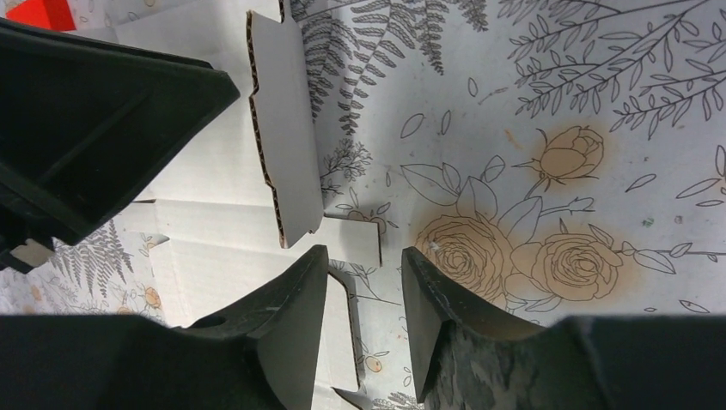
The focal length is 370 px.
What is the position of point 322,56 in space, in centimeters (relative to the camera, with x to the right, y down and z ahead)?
(-1.7, -6.1, 15.3)

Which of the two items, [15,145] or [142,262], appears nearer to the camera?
[15,145]

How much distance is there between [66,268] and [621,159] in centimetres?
42.0

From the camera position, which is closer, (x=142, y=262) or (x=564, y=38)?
(x=564, y=38)

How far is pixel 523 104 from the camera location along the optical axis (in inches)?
4.84

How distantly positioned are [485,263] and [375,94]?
0.079 meters

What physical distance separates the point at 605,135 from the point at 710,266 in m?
0.050

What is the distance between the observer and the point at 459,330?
0.066 metres

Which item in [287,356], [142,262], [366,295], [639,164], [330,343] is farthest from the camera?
[142,262]

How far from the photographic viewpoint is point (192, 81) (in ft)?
0.484

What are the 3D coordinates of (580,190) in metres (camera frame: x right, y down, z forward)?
(0.072, -0.005, 0.122)

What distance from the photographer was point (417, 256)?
12.7cm

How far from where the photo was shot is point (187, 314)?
0.258m

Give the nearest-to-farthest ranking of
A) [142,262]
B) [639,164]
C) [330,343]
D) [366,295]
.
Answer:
[639,164] → [366,295] → [330,343] → [142,262]

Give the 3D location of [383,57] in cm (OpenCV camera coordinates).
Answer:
(0.8, -5.6, 14.1)

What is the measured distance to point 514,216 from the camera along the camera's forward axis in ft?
0.441

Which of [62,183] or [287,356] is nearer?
[287,356]

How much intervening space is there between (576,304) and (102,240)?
32.0cm

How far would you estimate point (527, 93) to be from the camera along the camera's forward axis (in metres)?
0.122

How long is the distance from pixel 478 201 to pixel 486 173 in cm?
1.1

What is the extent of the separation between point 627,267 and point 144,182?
0.174 metres

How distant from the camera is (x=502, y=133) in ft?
0.422

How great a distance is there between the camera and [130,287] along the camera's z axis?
28.8 cm
